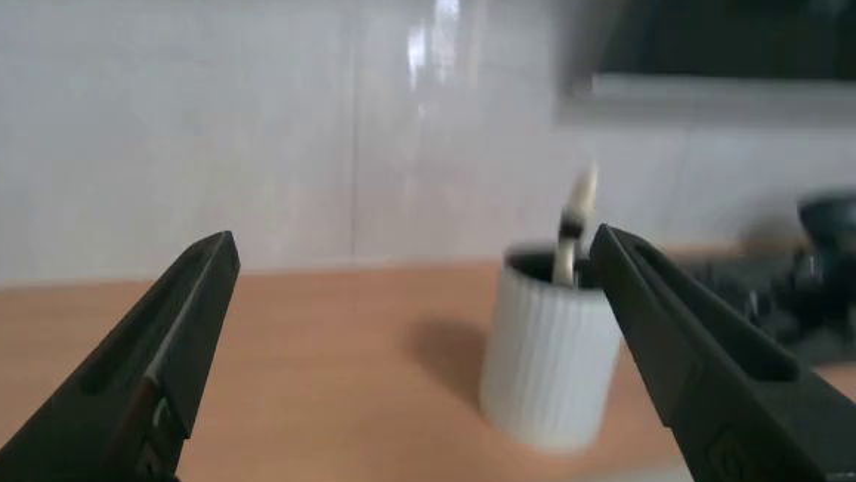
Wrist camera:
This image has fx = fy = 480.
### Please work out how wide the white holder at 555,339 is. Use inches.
Around 5.0 inches

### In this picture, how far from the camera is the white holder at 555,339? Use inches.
Around 18.7 inches

